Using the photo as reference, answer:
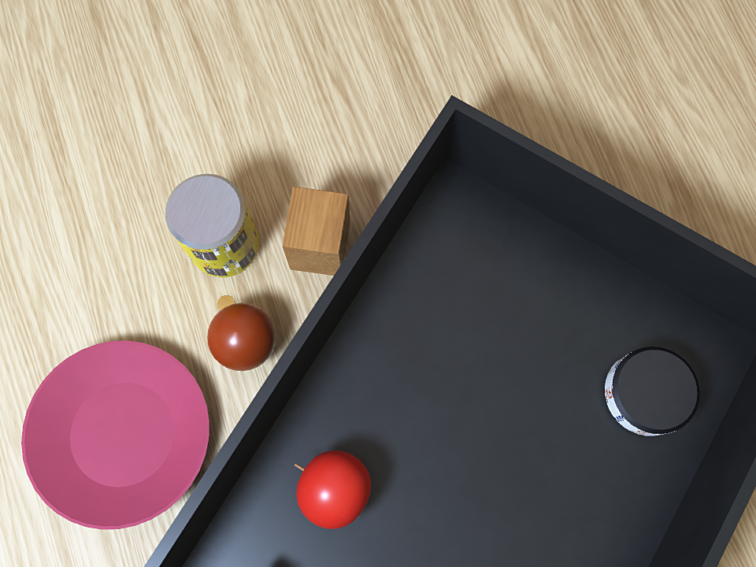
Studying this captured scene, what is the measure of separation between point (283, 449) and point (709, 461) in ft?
1.356

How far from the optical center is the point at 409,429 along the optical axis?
2.670ft

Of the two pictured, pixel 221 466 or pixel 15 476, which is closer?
pixel 221 466

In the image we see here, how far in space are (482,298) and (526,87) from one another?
0.248m

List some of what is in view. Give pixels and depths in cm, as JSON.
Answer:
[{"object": "block", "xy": [316, 231], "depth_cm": 77.7}, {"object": "ball", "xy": [241, 336], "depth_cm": 77.1}]

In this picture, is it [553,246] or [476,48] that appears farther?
[476,48]

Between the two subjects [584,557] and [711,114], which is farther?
[711,114]

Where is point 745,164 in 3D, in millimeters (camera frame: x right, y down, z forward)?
(399, -129, 891)

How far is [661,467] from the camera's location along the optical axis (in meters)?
0.808

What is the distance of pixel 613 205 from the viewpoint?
765 millimetres

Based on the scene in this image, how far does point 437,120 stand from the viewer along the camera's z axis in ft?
2.523

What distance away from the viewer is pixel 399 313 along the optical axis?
84.3 cm

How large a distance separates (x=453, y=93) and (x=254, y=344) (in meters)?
0.360

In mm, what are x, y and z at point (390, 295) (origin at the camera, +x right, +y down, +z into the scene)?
(13, 13, 847)

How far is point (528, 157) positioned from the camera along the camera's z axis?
0.776 metres

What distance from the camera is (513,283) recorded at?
2.795 ft

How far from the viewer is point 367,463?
2.641ft

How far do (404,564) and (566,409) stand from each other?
0.720 feet
